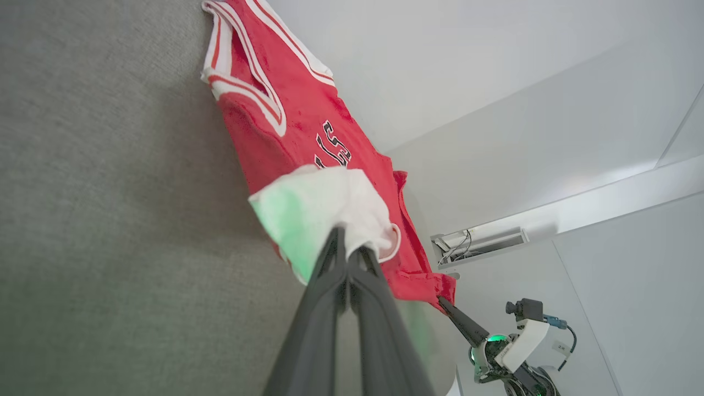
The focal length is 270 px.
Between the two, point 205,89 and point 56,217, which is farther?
point 205,89

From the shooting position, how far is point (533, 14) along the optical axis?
53.5 centimetres

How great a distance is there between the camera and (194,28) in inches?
8.63

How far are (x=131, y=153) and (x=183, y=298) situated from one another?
0.09 meters

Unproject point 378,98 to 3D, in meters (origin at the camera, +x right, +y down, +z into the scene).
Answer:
(0.064, -0.277, 0.673)

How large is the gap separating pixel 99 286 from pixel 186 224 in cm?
5.3

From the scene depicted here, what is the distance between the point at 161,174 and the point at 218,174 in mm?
38

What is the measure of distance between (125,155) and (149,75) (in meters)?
0.06

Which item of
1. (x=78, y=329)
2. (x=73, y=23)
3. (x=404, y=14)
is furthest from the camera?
(x=404, y=14)

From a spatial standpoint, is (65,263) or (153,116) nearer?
(65,263)

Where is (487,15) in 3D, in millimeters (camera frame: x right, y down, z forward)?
(273, -392, 530)

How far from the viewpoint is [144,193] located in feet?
0.48

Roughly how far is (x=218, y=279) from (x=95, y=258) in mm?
63

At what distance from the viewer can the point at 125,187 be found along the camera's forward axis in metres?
0.14

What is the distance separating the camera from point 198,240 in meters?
0.17

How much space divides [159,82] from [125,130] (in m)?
0.05

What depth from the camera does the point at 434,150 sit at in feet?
2.81

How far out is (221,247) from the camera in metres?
0.18

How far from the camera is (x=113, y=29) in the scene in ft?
0.52

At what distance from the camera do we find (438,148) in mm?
844

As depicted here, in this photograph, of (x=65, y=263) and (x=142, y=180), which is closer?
(x=65, y=263)

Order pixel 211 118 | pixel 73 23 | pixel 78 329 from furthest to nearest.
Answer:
pixel 211 118
pixel 73 23
pixel 78 329

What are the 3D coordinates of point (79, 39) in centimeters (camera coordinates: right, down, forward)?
(-15.2, -9.5, 13.9)
